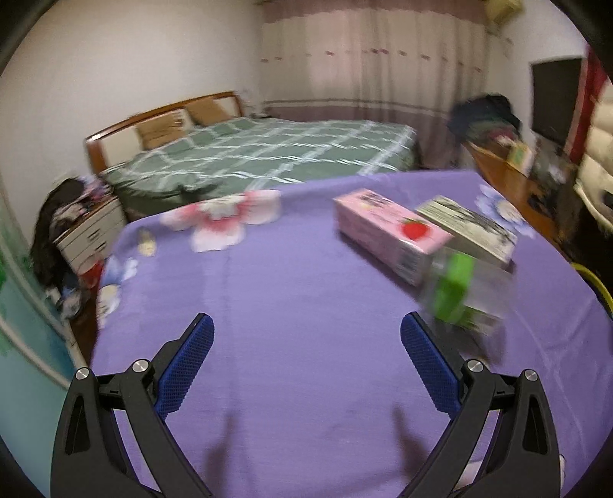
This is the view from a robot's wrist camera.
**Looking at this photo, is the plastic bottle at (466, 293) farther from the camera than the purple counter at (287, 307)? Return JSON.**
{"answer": false}

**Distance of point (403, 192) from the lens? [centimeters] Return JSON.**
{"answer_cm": 31.7}

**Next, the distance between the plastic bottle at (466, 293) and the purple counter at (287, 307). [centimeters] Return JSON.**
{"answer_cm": 13.9}

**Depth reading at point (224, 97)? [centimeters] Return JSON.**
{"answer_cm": 225.2}

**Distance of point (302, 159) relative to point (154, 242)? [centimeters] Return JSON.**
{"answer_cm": 89.6}

